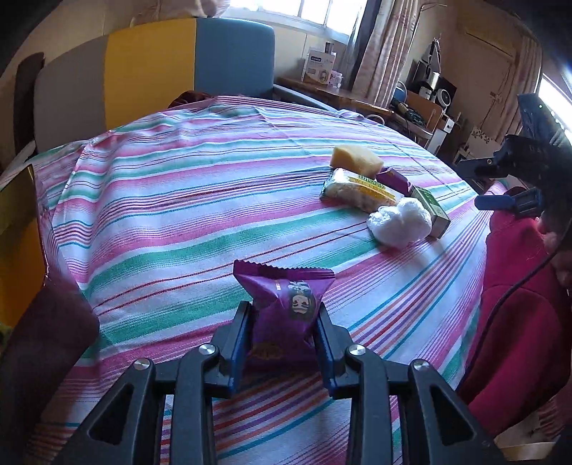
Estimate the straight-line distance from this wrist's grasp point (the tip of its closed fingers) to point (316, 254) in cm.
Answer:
5.8

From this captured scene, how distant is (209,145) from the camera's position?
272mm

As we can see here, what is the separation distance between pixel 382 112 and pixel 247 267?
4.285 ft

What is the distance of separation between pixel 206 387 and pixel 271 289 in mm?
54

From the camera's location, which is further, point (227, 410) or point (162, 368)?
point (227, 410)

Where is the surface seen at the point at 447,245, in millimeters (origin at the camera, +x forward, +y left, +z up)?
(221, -211, 5)

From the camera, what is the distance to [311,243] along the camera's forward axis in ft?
0.588

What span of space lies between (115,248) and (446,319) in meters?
0.279

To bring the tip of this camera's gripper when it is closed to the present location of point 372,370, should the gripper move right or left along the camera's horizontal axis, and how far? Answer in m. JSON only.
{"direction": "right", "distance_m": 0.031}

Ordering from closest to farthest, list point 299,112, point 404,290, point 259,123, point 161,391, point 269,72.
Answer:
point 161,391 → point 404,290 → point 259,123 → point 299,112 → point 269,72

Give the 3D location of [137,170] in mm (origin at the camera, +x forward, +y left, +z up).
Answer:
(206, 168, 93)

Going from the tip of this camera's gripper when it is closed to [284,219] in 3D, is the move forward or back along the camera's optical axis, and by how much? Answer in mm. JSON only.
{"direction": "forward", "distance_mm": 63}

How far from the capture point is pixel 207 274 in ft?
0.460

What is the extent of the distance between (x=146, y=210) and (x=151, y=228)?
26mm

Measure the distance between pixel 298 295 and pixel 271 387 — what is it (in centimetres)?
5.3

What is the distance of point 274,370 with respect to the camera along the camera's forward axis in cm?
10.6

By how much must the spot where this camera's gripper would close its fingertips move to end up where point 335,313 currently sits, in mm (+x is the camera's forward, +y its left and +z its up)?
(8, -37, -7)

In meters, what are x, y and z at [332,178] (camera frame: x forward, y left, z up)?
(0.231, -0.057, 0.080)

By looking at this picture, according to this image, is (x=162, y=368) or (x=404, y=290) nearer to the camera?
(x=162, y=368)

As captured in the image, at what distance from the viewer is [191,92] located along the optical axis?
502 millimetres

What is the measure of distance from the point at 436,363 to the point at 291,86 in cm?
130.6

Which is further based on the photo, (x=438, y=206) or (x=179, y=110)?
(x=179, y=110)

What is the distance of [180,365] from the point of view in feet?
0.206

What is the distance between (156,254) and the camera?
13.9 cm

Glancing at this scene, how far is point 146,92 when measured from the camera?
0.565 meters

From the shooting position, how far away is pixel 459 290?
0.567 ft

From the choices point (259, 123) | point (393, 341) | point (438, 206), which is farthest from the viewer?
point (259, 123)
